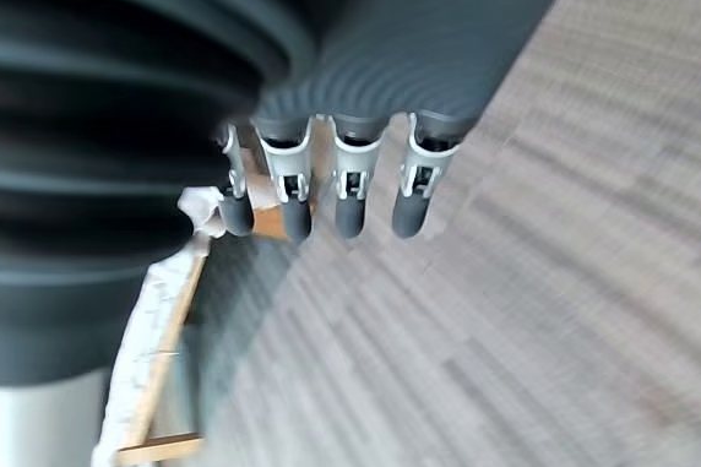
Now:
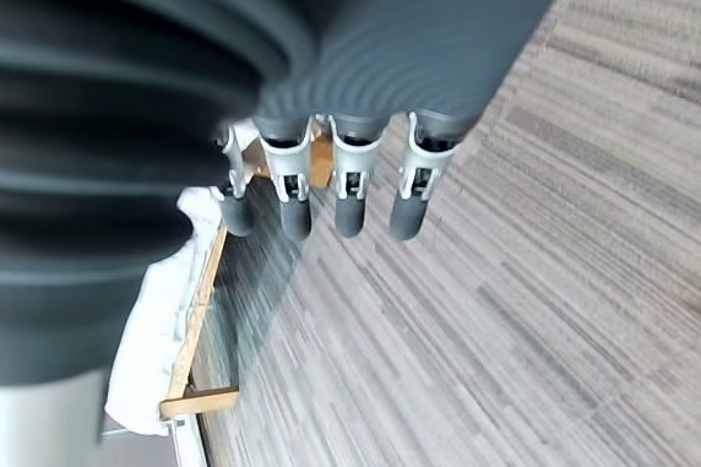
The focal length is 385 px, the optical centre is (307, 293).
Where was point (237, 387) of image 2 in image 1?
[199, 434]
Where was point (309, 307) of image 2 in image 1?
[278, 357]
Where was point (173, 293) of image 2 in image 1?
[136, 344]
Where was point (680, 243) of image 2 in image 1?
[632, 345]
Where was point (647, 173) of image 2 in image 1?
[601, 275]
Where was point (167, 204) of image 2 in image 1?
on the gripper
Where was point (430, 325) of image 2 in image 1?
[398, 393]
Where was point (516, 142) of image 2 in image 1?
[480, 228]
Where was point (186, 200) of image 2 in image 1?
hidden
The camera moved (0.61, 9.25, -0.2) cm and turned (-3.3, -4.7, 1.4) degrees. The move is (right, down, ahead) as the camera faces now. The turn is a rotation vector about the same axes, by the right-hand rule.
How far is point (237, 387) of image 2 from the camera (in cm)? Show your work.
Match in image 1: (199, 434)
Lens distortion: small
Corrected for the turn = (199, 434) rotated by (3.3, 4.7, -1.4) degrees = (237, 409)
Disparity in y = 409 - 387 = 22 px
Pixels from centre = 409 - 293 = 116 px
Depth = (focal length · move down - pixels from centre · move ahead) / disparity = (385 · 9.25 - 116 · (-0.2)) / 22 = (3561.25 - (-23.2)) / 22 = 3584.45 / 22 = 162.9 cm
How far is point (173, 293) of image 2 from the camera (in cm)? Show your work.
Match in image 1: (136, 344)
Lens distortion: small
Corrected for the turn = (136, 344) rotated by (3.3, 4.7, -1.4) degrees = (174, 324)
Disparity in y = 324 - 293 = 31 px
Pixels from centre = 324 - 293 = 31 px
Depth = (focal length · move down - pixels from centre · move ahead) / disparity = (385 · 9.25 - 31 · (-0.2)) / 31 = (3561.25 - (-6.2)) / 31 = 3567.45 / 31 = 115.1 cm
